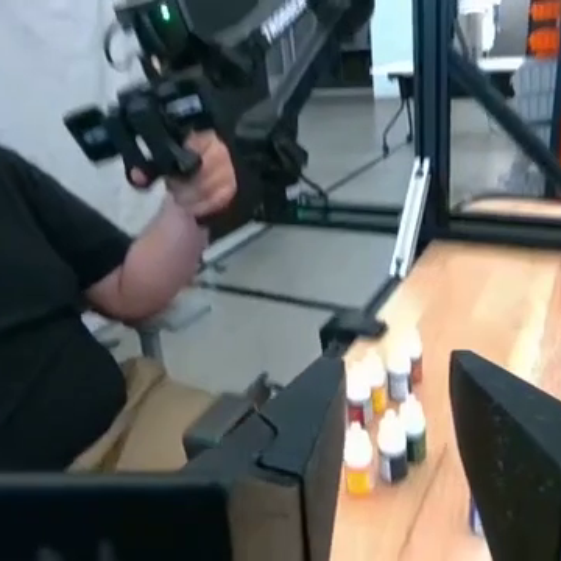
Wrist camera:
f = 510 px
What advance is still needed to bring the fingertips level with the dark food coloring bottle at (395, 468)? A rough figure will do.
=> 16 centimeters
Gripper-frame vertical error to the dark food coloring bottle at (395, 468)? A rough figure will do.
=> down by 17 centimeters
